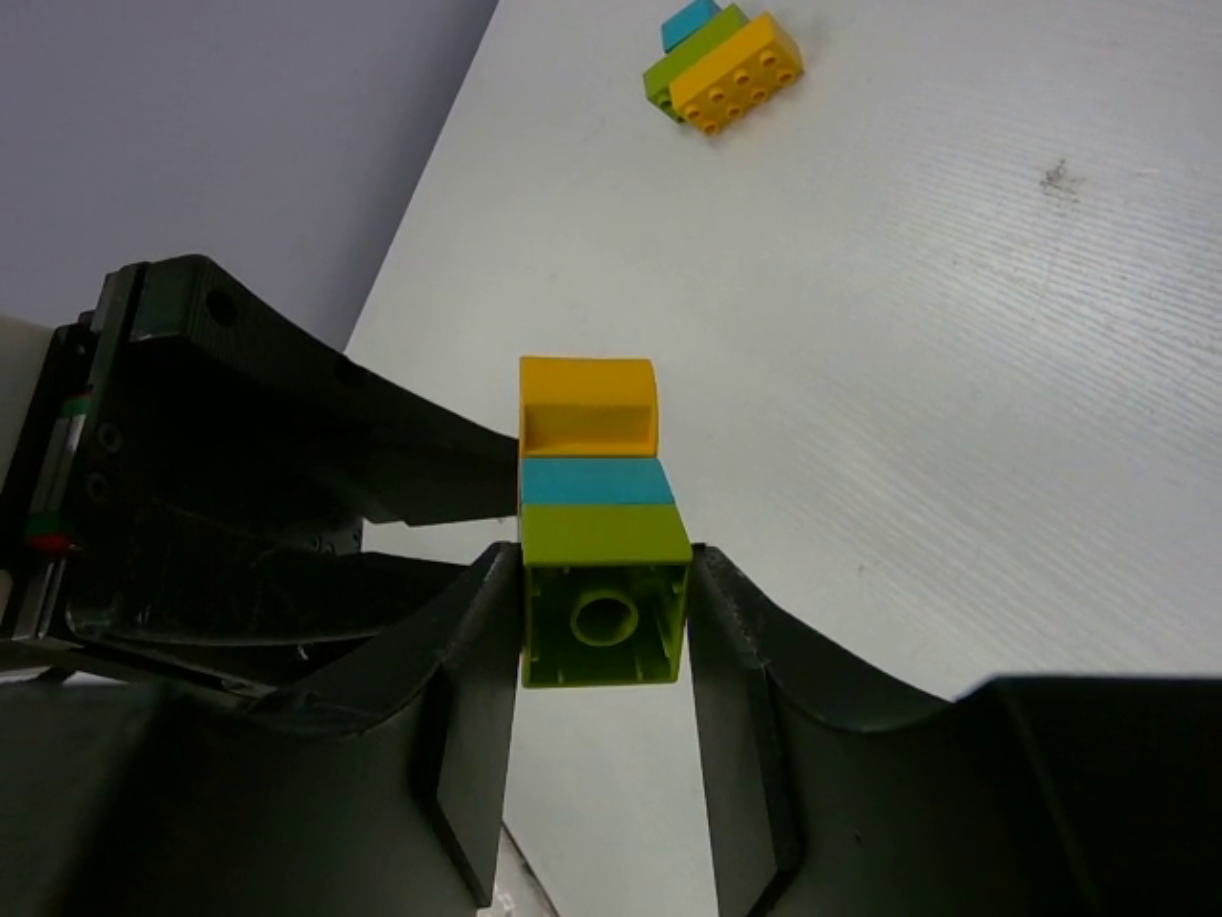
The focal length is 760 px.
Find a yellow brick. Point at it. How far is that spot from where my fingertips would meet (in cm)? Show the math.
Where the fingertips would meet: pixel (604, 561), depth: about 14.9 cm
Yellow brick: pixel (757, 62), depth: about 38.2 cm
Ahead = object depth - fingertip depth = 38.2 - 14.9 = 23.3 cm
Right of the fingertips: about 7.8 cm
Down from the fingertips: about -22.2 cm
Straight-line distance = sqrt(ahead^2 + right^2 + down^2) = sqrt(23.3^2 + 7.8^2 + (-22.2)^2) = 33.1 cm
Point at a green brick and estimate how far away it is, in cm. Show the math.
Pixel: (604, 564)
Opposite edges: (605, 507), (608, 685)
Size in the image = sqrt((608 - 605)^2 + (685 - 507)^2) = 178 px
True size: about 3.5 cm
Depth = focal length * true size / size in the image = 760 * 3.5 / 178 = 14.9 cm
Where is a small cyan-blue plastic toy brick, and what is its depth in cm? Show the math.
Pixel: (554, 482)
Opposite edges: (522, 481), (667, 481)
Size in the image = 667 - 522 = 145 px
True size: about 3.1 cm
Depth = focal length * true size / size in the image = 760 * 3.1 / 145 = 16.2 cm
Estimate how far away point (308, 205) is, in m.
0.63
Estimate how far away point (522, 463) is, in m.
0.17
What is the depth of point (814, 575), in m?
0.34
